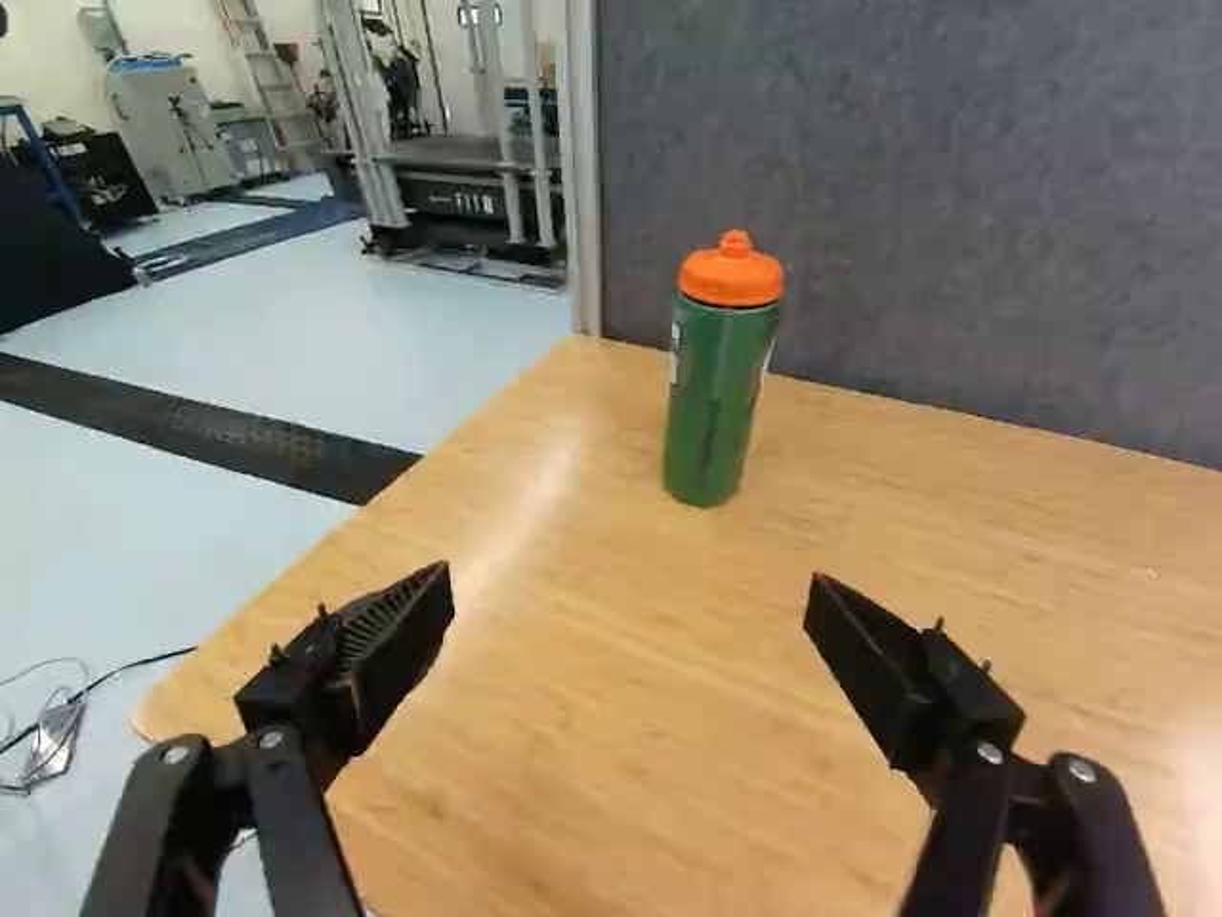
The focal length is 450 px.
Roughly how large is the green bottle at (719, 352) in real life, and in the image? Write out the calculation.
True span ≈ 21.9 cm
Opposite edges: (697, 505), (738, 231)
Span in the image = √((738 − 697)² + (505 − 231)²) = 277 px
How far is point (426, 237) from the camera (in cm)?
273.1
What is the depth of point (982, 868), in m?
0.080
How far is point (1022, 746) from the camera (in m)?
0.268
